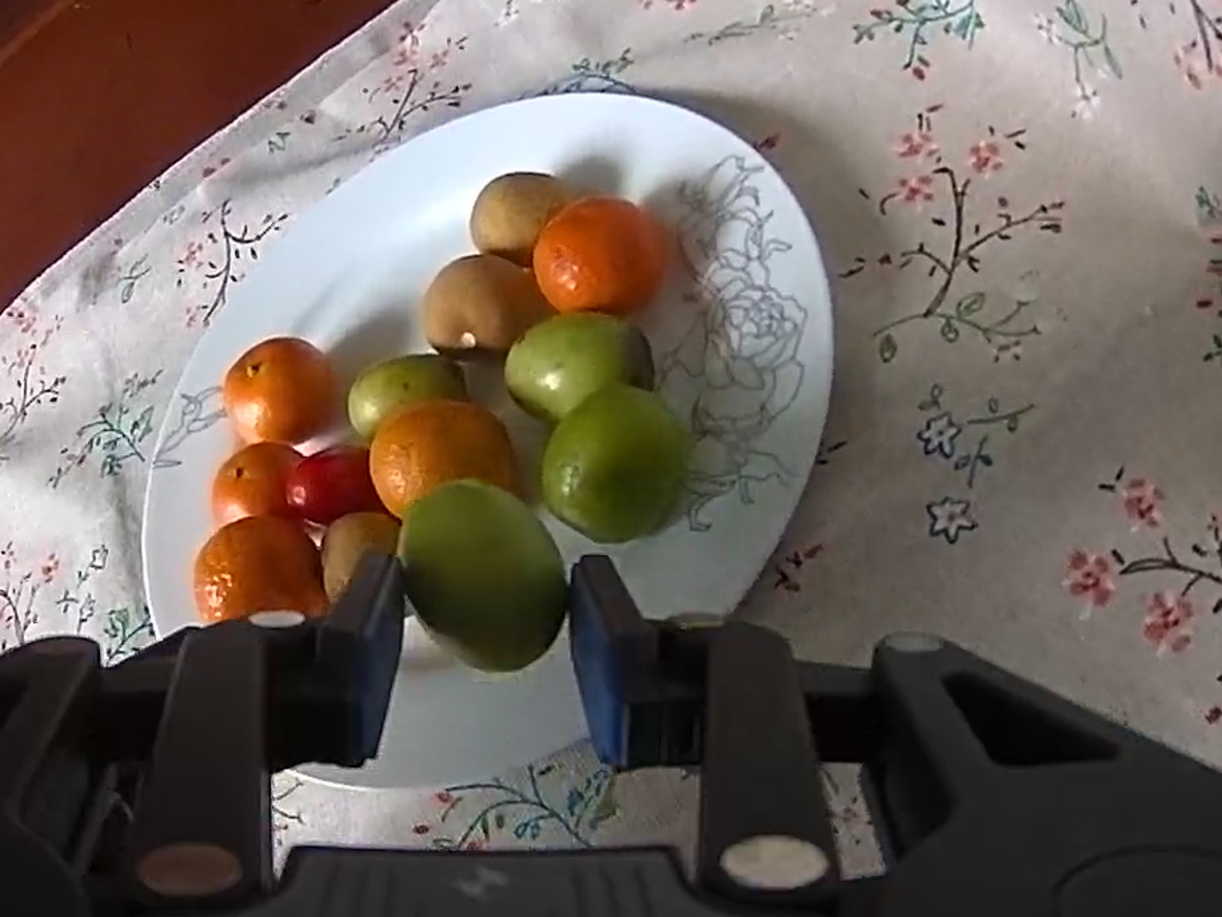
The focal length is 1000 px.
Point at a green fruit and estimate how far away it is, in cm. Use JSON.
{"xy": [615, 459], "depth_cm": 19.7}
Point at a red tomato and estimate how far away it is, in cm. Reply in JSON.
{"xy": [327, 483], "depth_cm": 23.7}
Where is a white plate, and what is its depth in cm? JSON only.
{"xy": [742, 345], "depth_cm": 21.9}
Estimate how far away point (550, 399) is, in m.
0.223
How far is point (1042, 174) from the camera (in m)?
0.212
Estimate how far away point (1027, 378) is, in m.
0.180
